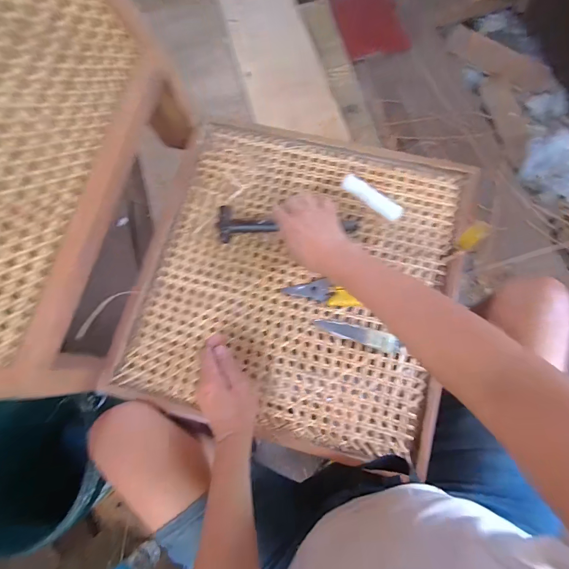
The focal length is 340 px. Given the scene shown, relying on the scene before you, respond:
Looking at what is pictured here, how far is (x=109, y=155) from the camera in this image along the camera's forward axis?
0.440m

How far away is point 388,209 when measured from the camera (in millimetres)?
513

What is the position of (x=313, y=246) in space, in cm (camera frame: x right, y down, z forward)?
(4.0, -5.0, 44.8)

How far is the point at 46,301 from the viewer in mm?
388

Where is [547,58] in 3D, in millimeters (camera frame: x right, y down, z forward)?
(1105, -947, 1371)

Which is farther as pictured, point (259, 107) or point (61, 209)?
point (259, 107)

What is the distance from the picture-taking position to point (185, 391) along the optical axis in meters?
0.500

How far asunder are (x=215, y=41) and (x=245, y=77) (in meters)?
0.375

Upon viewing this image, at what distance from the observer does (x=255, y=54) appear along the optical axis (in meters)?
1.518

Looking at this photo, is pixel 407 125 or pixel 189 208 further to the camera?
pixel 407 125

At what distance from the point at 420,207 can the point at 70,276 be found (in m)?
0.495

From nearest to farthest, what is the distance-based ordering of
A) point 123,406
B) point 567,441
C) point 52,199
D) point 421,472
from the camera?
point 567,441 → point 52,199 → point 421,472 → point 123,406

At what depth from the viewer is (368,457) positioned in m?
0.450

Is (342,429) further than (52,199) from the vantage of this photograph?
Yes

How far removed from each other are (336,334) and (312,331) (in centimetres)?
3.5

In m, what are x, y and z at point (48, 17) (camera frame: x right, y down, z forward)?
(-0.237, -0.269, 0.361)

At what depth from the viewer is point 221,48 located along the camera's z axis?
55.20 inches

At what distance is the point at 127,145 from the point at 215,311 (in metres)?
0.254

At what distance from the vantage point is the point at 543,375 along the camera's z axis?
0.767 ft

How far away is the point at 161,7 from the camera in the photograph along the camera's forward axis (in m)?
1.298

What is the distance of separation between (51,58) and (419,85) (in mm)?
1120

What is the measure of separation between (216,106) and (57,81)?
94.2 centimetres

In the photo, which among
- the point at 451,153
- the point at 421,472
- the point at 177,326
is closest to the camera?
the point at 421,472
